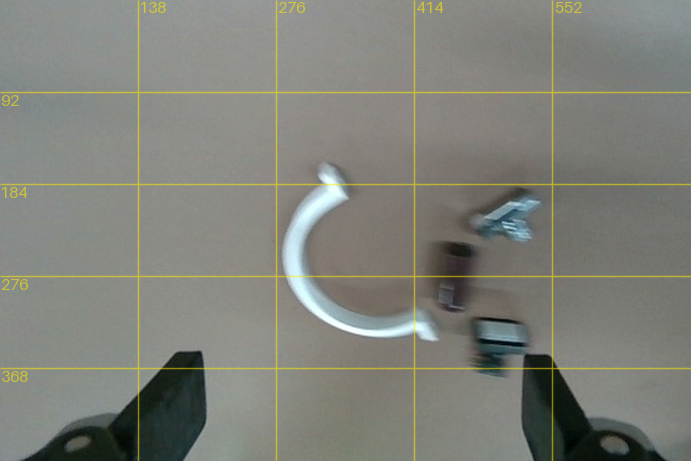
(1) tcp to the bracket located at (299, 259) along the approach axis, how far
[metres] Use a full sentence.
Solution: In the gripper's forward direction, the gap from the tips to the bracket located at (299, 259) measures 0.343 meters.
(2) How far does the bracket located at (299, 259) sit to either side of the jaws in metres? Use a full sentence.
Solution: The sideways correction needed to align the end effector with the bracket located at (299, 259) is 0.083 meters to the left.
